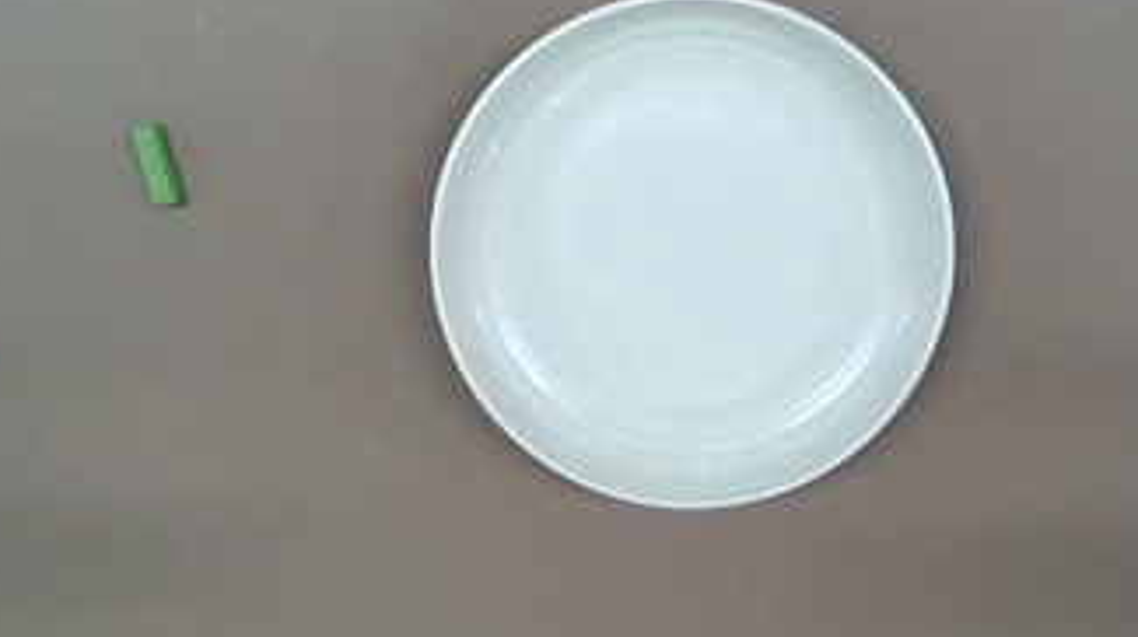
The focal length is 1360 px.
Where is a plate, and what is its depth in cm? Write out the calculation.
Position in the image: (691, 211)
Edges: (432, 248), (950, 248)
Size in the image = 950 − 432 = 518 px
Actual size ≈ 19.7 cm
Depth = focal length × actual size / size in the image = 1360 × 19.7 / 518 = 51.7 cm
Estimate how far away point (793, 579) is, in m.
0.566
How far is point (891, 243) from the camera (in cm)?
52.6
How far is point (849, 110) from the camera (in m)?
0.516
